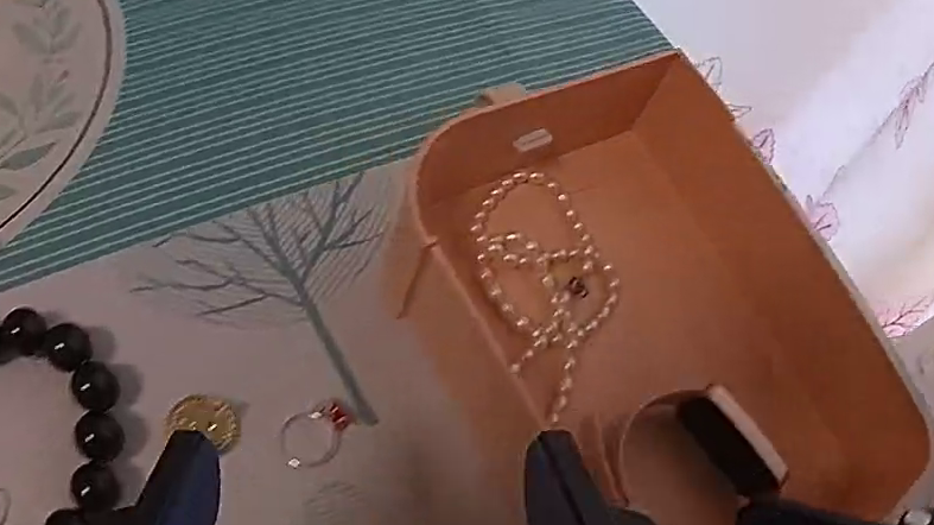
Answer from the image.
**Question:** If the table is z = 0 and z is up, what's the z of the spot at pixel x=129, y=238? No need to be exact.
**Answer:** Around 0 centimetres

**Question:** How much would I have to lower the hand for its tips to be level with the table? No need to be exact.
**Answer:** Around 9 centimetres

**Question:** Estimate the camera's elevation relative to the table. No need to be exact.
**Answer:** Around 22 centimetres

